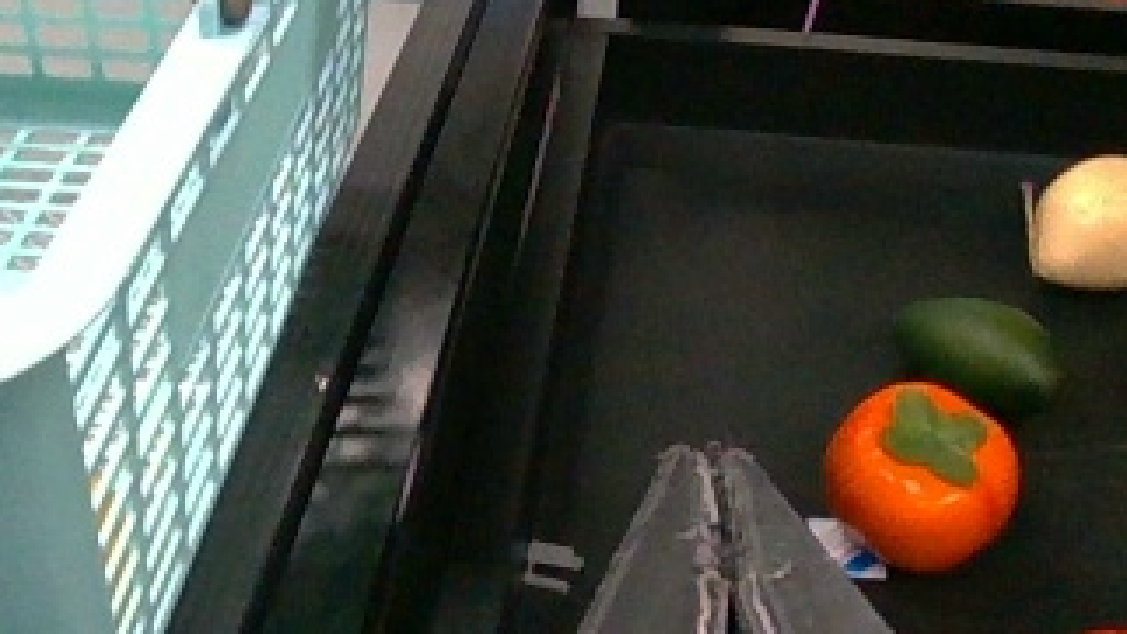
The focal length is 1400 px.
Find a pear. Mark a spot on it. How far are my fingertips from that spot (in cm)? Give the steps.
Where the fingertips would meet: at (696, 492), depth ≈ 10.2 cm
Pear: at (1104, 222), depth ≈ 80.2 cm
Ahead = object depth - fingertip depth = 80.2 - 10.2 = 70.0 cm
Right of the fingertips ≈ 29.6 cm
Down from the fingertips ≈ -0.7 cm
Total distance = sqrt(ahead^2 + right^2 + down^2) = sqrt(70.0^2 + 29.6^2 + (-0.7)^2) = 76.0 cm
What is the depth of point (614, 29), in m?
0.953
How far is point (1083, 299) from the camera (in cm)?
82.1
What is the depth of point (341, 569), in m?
0.449
